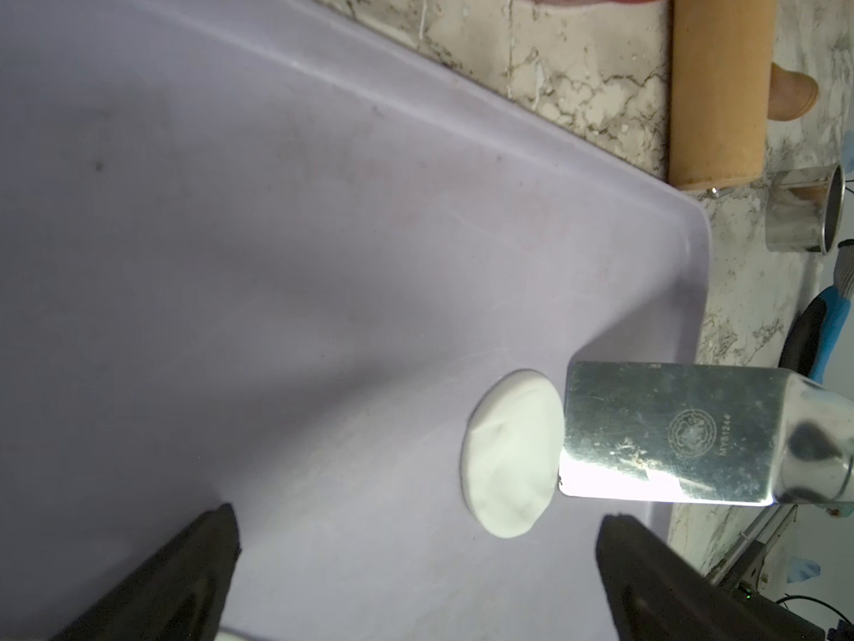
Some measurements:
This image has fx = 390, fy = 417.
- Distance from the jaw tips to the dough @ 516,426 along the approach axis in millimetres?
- 59 mm
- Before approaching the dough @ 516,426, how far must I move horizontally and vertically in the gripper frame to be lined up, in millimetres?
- Right: 41 mm and down: 22 mm
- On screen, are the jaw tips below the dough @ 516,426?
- Yes
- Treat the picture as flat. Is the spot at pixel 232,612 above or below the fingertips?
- Below
